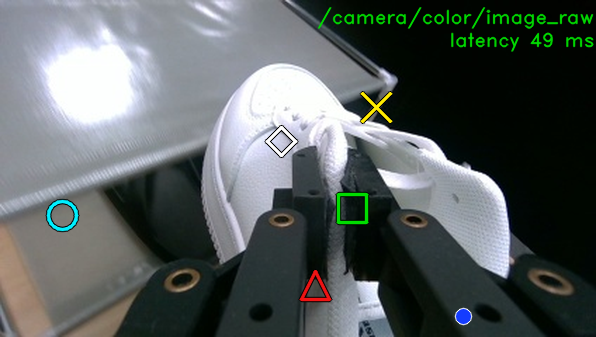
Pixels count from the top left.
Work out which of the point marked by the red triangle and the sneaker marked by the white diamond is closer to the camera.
The point marked by the red triangle
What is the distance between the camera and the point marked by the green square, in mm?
87 millimeters
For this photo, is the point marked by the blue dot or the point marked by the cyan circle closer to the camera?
The point marked by the blue dot
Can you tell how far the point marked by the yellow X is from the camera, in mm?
465 millimeters
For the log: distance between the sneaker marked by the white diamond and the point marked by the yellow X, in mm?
342 millimeters
